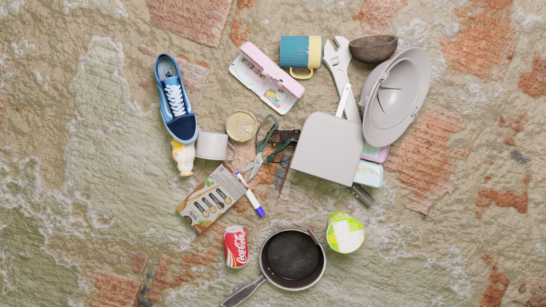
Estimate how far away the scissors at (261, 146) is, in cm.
106.2
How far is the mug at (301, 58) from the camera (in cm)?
102.3
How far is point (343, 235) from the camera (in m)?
1.010
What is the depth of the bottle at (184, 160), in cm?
106.5
